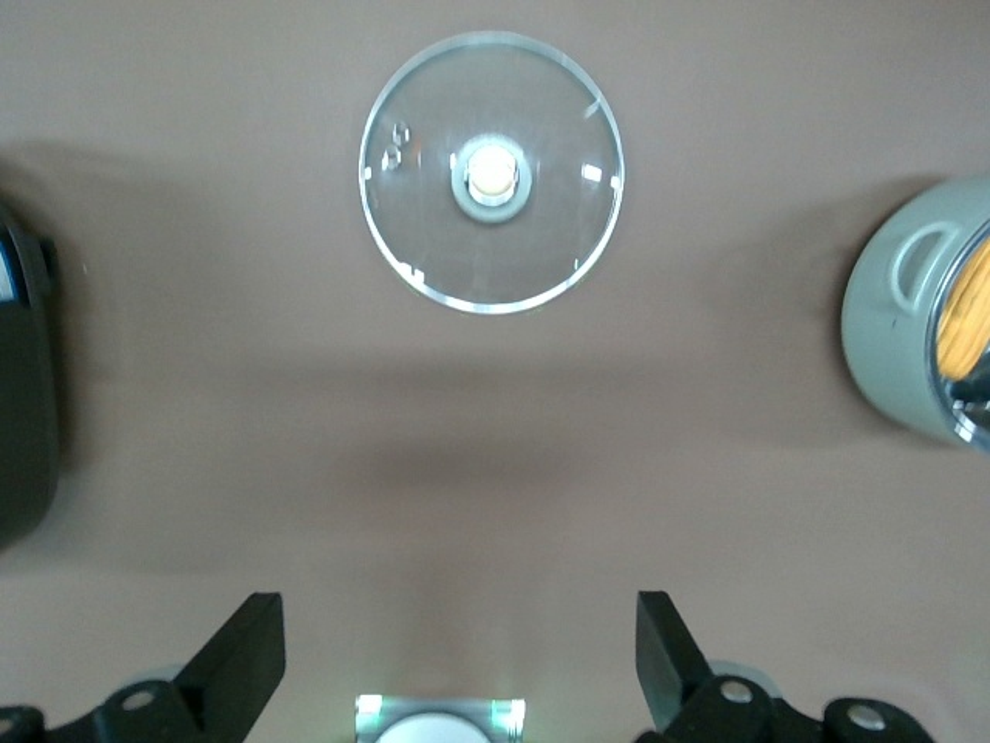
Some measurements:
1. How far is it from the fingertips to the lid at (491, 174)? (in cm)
roughly 43.8 centimeters
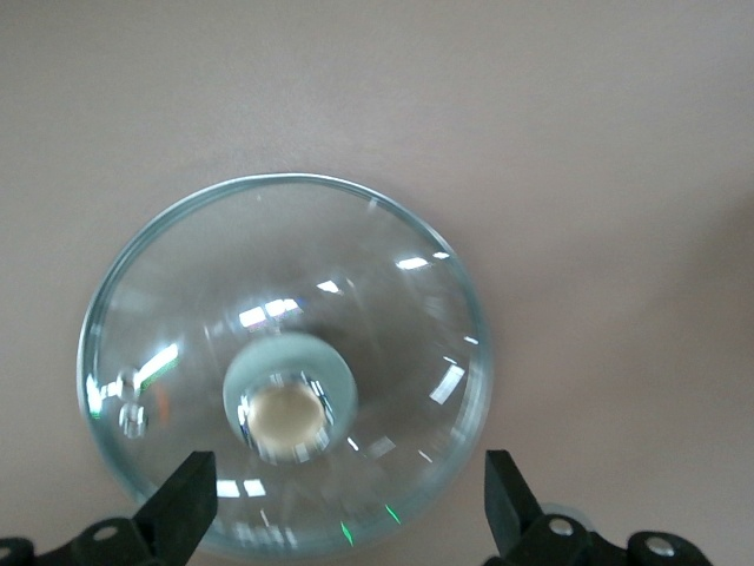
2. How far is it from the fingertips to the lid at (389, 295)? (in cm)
roughly 12.7 centimeters
